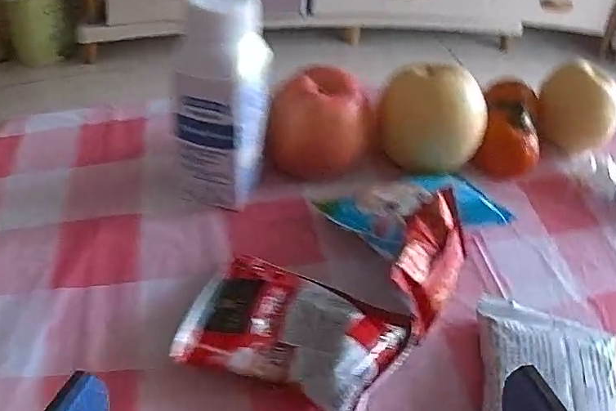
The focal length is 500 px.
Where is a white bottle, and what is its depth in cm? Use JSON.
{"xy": [221, 65], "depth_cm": 24.8}
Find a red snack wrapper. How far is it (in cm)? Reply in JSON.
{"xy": [266, 323], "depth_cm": 24.4}
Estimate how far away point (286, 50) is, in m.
1.35
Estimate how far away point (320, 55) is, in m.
1.35
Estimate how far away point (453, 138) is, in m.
0.32
